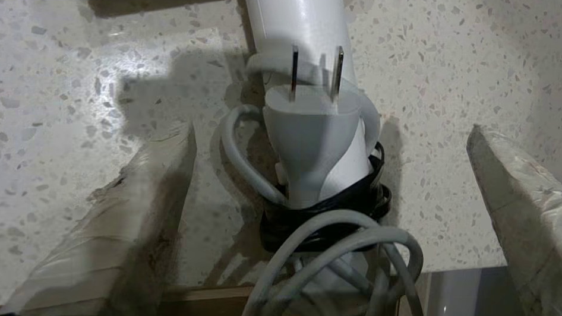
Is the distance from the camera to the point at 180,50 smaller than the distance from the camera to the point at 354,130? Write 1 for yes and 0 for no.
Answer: 0
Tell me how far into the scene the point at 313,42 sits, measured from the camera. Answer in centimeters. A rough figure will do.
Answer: 13 cm
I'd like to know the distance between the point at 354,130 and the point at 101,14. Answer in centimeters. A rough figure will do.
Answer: 10 cm
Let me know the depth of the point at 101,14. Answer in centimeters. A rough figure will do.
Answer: 15 cm
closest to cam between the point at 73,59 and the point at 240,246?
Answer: the point at 73,59
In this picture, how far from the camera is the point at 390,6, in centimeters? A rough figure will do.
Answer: 18 cm
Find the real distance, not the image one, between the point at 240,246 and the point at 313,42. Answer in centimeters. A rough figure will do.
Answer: 9 cm
